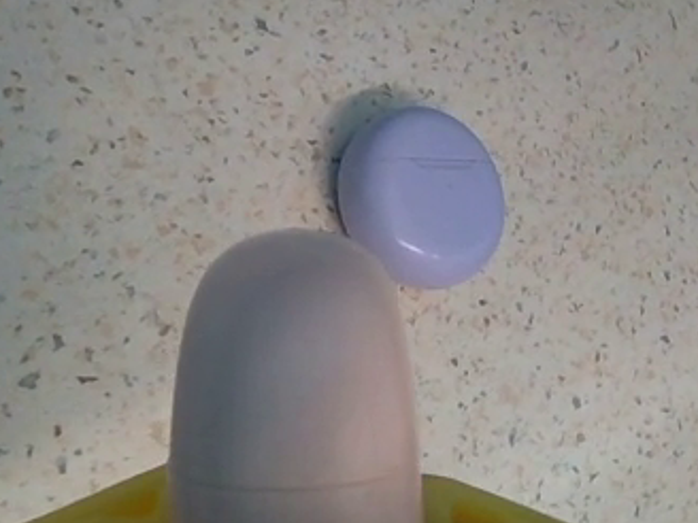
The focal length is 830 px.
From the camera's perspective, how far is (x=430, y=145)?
21.6 cm

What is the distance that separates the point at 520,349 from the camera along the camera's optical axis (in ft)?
0.810

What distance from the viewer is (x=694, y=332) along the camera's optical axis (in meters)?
0.295

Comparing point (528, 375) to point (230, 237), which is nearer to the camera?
point (230, 237)

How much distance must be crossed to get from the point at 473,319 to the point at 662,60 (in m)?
0.151

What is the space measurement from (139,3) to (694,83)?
228 mm

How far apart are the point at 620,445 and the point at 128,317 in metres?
0.159

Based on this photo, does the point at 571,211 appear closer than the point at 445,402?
No

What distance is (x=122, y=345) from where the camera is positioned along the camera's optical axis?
0.181m

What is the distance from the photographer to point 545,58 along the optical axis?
283mm

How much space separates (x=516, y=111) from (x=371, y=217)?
0.281 ft

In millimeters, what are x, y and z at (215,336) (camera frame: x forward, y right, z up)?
(66, -11, -6)

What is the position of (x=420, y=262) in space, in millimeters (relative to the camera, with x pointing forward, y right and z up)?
(211, 18, 0)

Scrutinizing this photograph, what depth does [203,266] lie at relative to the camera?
0.196 metres

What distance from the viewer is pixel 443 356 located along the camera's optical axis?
9.07 inches

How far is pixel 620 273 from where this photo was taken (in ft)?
0.917

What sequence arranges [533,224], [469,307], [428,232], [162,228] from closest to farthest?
[162,228] < [428,232] < [469,307] < [533,224]

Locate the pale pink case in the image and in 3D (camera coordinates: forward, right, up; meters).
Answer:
(296, 451), at (0.060, -0.004, -0.014)
